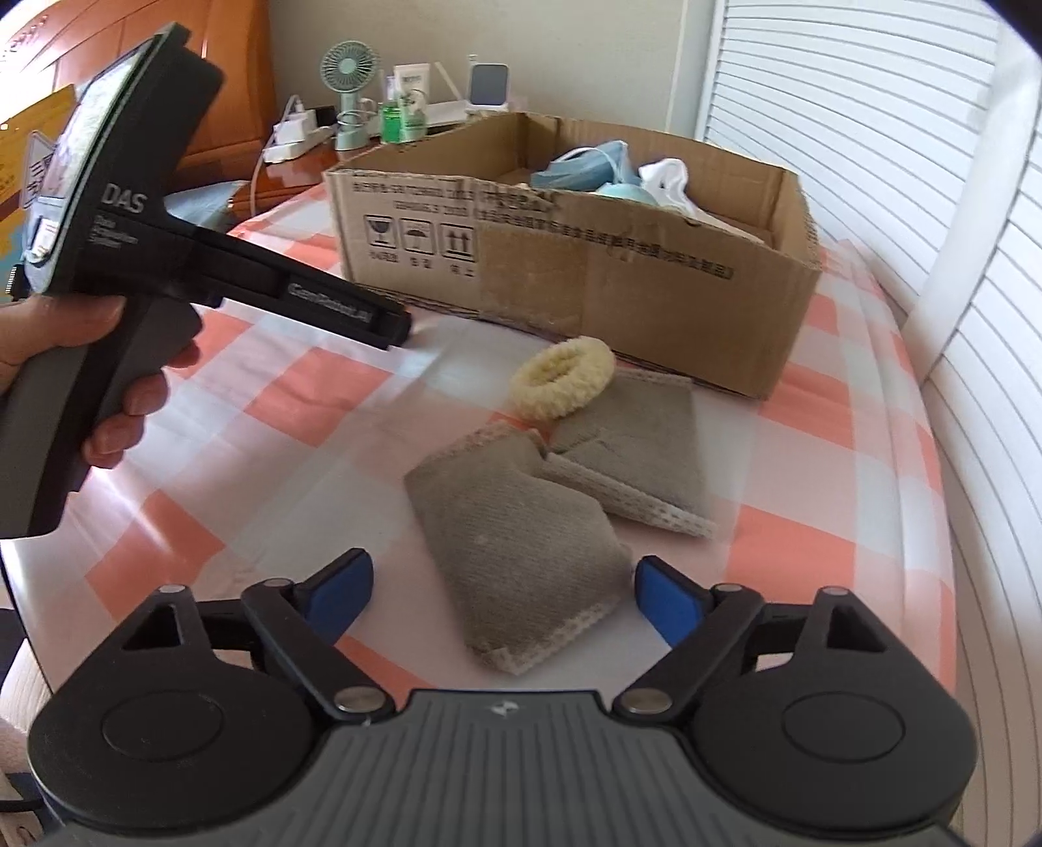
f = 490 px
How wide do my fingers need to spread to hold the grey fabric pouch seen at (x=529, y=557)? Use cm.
Roughly 5.3 cm
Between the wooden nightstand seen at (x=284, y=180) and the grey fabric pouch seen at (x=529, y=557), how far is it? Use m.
Roughly 0.732 m
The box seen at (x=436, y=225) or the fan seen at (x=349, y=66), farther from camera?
The fan
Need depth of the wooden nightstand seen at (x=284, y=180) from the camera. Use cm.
Roughly 61.2 cm
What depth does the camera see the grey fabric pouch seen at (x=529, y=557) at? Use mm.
Roughly 145 mm
